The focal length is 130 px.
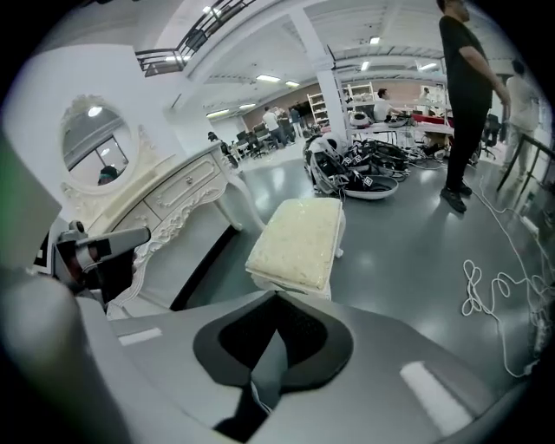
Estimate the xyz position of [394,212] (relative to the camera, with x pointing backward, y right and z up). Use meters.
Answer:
(-0.796, 0.901, 0.090)

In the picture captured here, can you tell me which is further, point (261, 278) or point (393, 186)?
point (393, 186)

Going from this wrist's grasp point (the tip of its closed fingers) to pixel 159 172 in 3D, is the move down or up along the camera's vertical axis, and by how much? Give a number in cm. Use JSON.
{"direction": "up", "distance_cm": 35.0}

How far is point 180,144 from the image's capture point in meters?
0.718

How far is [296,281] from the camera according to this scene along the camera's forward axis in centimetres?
33.1

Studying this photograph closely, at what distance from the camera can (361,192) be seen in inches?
37.34

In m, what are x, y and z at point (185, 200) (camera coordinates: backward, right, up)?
(-0.519, -0.408, 0.108)

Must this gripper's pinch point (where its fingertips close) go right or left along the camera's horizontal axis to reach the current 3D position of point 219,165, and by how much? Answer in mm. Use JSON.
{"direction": "left", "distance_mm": 302}

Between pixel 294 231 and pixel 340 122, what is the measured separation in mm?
1996

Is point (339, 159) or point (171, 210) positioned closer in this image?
point (171, 210)

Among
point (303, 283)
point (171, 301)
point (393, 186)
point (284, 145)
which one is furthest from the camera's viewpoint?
point (284, 145)

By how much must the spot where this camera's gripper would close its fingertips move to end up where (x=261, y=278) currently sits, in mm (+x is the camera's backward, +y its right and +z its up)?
(-294, -38, -121)

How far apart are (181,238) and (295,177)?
164.5cm

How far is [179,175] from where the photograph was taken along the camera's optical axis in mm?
483

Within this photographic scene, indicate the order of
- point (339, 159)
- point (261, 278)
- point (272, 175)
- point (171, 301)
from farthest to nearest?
point (272, 175) → point (339, 159) → point (171, 301) → point (261, 278)

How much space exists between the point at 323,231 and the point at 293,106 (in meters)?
6.892

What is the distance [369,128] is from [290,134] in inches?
167.78

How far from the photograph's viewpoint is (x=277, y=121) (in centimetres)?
433.9

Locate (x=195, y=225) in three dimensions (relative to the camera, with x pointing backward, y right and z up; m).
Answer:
(-0.895, -0.600, -0.009)

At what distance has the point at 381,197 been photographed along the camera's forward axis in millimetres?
834

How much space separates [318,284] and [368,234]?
706 millimetres

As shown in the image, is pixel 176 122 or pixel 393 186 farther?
pixel 176 122

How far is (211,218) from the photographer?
1044mm

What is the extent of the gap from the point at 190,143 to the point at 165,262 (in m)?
3.616

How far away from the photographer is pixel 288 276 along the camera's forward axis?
343mm

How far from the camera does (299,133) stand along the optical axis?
515.6cm

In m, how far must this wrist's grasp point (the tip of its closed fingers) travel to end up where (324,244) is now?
0.302
